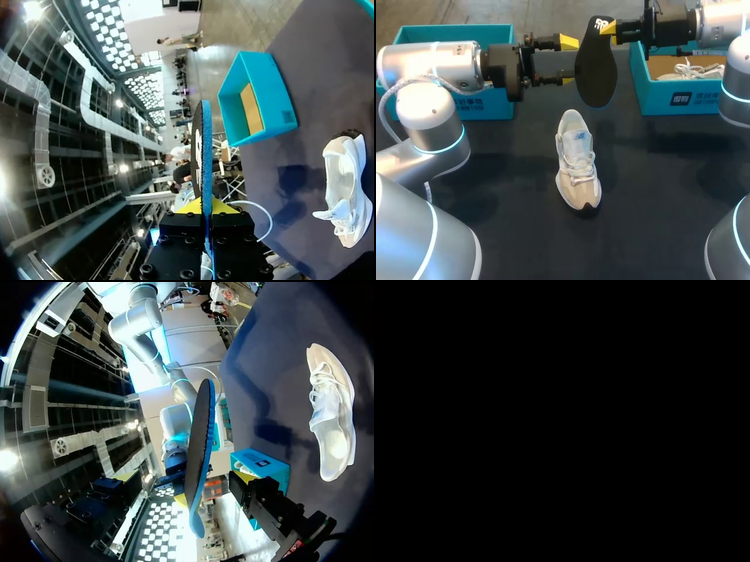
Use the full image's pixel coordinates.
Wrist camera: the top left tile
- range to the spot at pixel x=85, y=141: 4.5 meters
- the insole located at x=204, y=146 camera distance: 0.1 meters
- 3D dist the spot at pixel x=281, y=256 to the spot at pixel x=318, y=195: 0.5 meters
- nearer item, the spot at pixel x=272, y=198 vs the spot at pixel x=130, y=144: the spot at pixel x=272, y=198
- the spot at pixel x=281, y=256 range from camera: 0.5 meters
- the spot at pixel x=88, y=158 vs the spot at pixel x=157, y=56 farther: the spot at pixel x=157, y=56
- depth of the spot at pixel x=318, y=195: 0.3 meters
